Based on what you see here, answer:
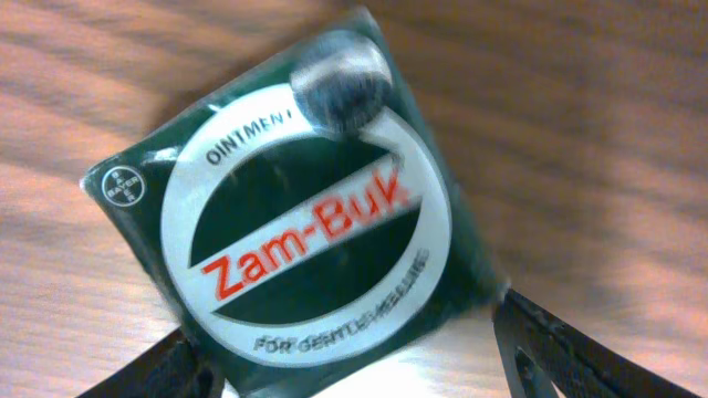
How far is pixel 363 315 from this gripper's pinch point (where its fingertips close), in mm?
24

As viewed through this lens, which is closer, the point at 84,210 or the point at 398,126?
the point at 398,126

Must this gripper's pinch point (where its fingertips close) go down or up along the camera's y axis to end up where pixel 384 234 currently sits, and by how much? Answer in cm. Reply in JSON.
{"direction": "up", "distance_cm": 2.7}

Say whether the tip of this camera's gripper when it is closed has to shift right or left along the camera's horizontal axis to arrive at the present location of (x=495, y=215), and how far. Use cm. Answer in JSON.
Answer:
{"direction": "right", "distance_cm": 4.0}

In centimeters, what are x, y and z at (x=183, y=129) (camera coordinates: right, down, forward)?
(-3.1, -1.3, 6.7)

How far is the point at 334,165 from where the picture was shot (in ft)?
0.225

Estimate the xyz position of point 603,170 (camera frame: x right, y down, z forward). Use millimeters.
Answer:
(68, -7, 96)

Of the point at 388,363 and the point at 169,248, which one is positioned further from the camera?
the point at 388,363

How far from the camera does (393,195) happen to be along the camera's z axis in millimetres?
71

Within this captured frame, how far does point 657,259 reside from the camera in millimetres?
101

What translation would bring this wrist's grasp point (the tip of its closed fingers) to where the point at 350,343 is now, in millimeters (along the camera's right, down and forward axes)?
(0, -5, -20)

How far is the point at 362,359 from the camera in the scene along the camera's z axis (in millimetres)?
76

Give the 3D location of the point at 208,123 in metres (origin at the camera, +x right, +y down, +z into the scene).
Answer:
(-0.027, -0.014, 0.067)

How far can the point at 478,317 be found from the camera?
10.2cm

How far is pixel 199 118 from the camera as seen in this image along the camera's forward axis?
6.7 cm

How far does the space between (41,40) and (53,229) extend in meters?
0.048

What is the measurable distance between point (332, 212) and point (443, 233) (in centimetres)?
2.3

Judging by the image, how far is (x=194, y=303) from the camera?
0.235ft

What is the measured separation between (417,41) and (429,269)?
5.7cm

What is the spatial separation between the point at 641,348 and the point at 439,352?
2.36 inches

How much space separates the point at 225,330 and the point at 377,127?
51mm

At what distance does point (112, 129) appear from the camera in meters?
0.092

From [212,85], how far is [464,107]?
65 millimetres

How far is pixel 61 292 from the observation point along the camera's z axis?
0.325ft

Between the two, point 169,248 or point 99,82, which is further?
point 99,82
